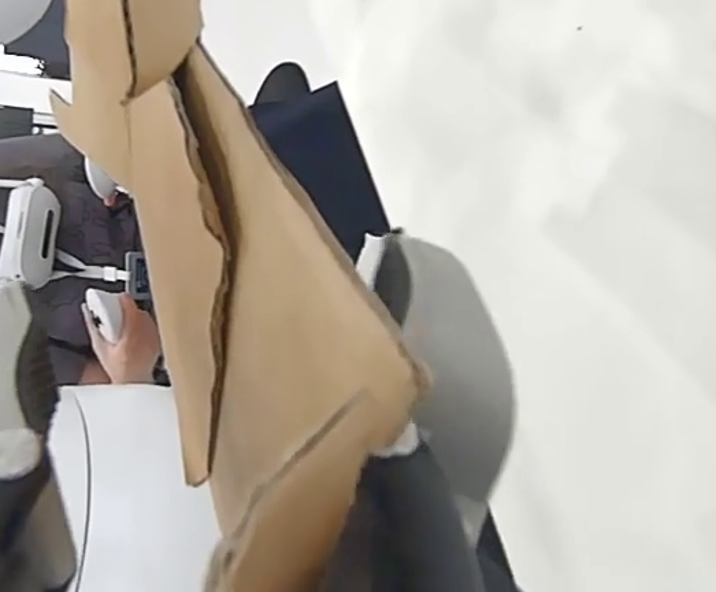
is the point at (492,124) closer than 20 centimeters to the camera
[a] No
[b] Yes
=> a
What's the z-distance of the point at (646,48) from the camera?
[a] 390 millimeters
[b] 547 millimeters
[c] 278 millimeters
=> c
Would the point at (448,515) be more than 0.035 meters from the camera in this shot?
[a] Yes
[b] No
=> a
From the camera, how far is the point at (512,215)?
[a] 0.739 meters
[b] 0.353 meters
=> b
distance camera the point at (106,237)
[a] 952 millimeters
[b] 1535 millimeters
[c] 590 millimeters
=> a
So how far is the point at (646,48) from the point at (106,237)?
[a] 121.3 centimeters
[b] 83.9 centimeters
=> b
